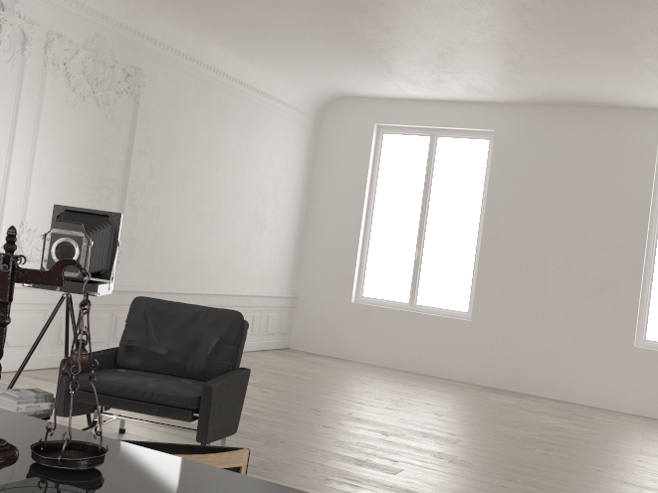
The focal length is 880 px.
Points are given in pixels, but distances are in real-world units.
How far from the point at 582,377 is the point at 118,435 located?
7274 millimetres

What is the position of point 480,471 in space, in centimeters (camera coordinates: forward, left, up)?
(660, -110, -164)

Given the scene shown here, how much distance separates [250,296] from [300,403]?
11.7 feet

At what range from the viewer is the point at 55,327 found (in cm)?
826

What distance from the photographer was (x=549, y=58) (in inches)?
373

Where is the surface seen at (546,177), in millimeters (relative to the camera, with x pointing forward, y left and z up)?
(11893, -2858, 921)

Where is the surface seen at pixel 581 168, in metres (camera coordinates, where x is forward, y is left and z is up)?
(11.72, -3.27, 1.02)

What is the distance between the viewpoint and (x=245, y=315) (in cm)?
1179

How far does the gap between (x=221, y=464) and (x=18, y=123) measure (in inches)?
221

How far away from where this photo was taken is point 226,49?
10270mm

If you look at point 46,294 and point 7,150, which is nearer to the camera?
point 7,150

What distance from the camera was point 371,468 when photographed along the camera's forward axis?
6.16 metres

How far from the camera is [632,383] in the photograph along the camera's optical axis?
37.2 feet

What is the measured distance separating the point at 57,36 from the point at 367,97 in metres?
5.98

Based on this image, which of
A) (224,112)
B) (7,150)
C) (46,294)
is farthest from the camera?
(224,112)

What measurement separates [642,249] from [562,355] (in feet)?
5.46

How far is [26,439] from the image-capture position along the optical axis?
1982mm

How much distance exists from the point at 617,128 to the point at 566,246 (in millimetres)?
1633

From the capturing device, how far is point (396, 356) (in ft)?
41.1

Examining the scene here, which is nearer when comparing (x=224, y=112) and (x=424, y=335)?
(x=224, y=112)

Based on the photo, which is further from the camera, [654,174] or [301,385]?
[654,174]

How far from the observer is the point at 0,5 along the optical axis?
714 centimetres

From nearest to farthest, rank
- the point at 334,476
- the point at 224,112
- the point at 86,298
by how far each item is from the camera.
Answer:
the point at 86,298
the point at 334,476
the point at 224,112
